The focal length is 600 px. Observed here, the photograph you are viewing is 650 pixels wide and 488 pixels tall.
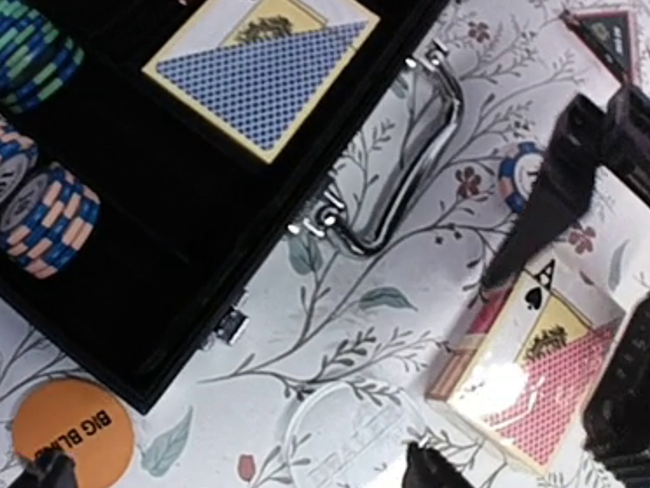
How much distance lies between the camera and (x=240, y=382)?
23.6cm

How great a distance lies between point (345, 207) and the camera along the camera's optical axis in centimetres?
26.2

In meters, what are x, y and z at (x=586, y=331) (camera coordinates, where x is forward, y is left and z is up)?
(0.262, -0.123, -0.043)

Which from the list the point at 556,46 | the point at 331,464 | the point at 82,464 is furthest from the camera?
the point at 556,46

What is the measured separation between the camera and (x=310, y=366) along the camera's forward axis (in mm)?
246

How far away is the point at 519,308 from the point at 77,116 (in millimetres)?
202

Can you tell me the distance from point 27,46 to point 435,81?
0.18 meters

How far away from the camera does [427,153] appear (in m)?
0.27

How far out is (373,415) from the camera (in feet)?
0.81

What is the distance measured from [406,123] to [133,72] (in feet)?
0.42

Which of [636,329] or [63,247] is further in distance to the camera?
[63,247]

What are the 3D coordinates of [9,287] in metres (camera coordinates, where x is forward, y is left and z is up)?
(0.187, 0.109, -0.017)

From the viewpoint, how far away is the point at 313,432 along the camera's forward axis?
9.34 inches

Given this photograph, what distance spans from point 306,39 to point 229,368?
0.14 metres

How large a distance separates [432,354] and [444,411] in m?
0.03

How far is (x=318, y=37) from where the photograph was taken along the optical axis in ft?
0.81

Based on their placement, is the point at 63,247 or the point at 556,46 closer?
the point at 63,247

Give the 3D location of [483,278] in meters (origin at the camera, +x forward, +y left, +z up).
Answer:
(0.248, -0.067, -0.015)

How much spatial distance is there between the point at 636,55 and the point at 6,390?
15.33 inches

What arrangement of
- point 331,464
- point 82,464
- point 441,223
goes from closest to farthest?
point 82,464, point 331,464, point 441,223

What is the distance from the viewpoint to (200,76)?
0.23 meters

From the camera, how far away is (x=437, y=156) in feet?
0.89

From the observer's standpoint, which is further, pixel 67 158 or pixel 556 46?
pixel 556 46
